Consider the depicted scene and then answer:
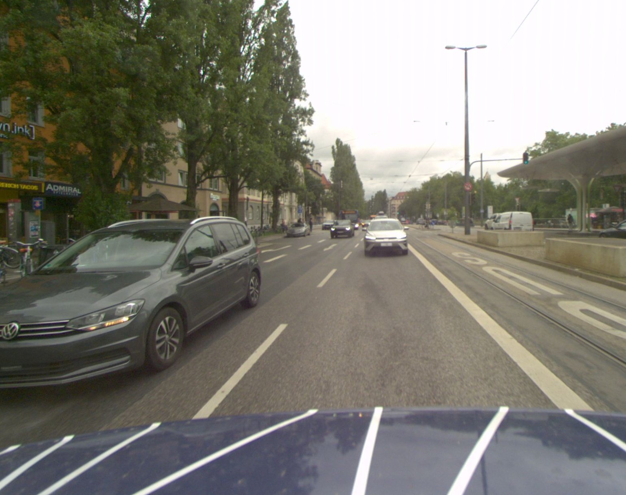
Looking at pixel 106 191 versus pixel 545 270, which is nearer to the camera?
pixel 545 270

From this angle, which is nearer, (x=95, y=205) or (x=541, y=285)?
(x=541, y=285)

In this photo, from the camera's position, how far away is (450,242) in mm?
21405

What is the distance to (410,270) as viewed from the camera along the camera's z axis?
10986 millimetres

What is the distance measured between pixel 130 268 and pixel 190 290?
58.9 inches

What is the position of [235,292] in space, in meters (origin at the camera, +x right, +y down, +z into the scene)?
(-1.14, 0.69, 6.22)

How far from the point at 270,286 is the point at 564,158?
28694mm

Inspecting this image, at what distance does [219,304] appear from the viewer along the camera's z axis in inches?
224

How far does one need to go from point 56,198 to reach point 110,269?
2439cm

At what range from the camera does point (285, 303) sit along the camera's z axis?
787cm

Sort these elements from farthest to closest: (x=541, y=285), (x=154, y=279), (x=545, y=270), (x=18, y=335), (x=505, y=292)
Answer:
(x=545, y=270) > (x=541, y=285) > (x=505, y=292) > (x=154, y=279) > (x=18, y=335)

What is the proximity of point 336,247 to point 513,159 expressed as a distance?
15.3 m

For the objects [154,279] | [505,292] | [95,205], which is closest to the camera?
[154,279]

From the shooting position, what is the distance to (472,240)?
20.3m

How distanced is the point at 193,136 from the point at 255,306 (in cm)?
2252

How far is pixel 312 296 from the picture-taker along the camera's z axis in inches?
329

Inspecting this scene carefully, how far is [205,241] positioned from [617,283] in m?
7.95

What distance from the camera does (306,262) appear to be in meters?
15.2

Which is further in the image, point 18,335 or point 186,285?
point 186,285

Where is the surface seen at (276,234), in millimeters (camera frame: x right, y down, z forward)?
(-3413, -1372, 39904)

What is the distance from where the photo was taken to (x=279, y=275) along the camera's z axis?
1199cm

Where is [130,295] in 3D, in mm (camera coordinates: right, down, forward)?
(-1794, 468, 4244)

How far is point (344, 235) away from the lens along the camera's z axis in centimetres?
3075
